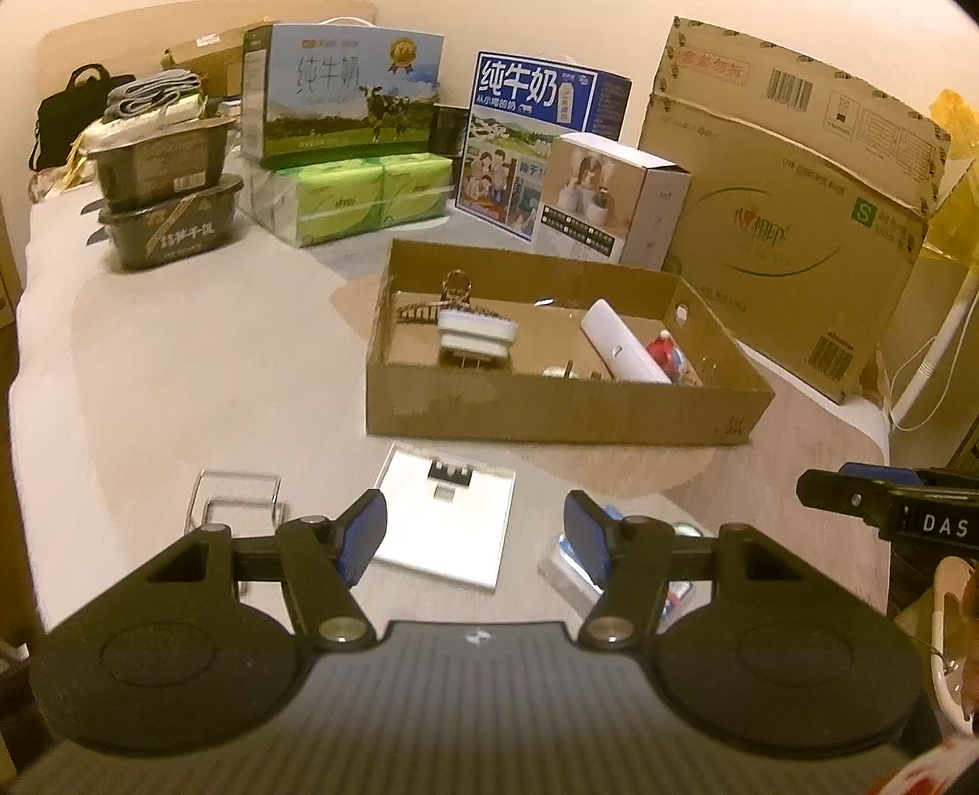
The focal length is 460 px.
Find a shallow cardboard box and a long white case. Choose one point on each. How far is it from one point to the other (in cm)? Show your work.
Shallow cardboard box: at (550, 410), depth ≈ 31.5 cm
Long white case: at (621, 352), depth ≈ 40.7 cm
Gap across the image ≈ 9.5 cm
Depth gap = 40.7 − 31.5 = 9.2 cm
Straight-line distance = √(gap across the image² + depth gap²) = √(9.5² + 9.2²) = 13.2 cm
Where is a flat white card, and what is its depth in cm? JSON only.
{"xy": [450, 523], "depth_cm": 27.2}
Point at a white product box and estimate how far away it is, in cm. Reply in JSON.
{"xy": [612, 195], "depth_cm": 45.5}
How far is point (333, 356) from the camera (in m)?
0.38
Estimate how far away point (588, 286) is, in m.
0.49
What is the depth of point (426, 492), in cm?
28.8
